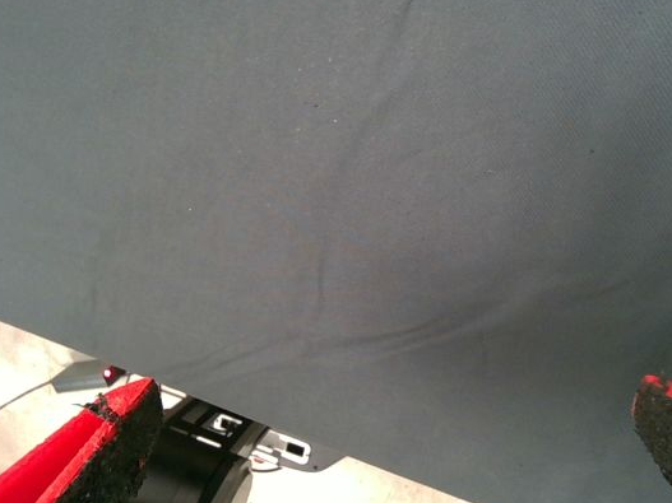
(1) Between the point at column 499, row 422 and the point at column 134, row 338, how far is it in centimeters? Roughly is fine.
Solution: Approx. 19 centimetres
(2) Say the depth of the point at column 318, row 278. (Unit: centimeters) Roughly is fine.
Solution: Approx. 23 centimetres
(3) Need to know if the point at column 134, row 338 is further from the camera than the point at column 522, row 150. (yes/no)
Solution: Yes
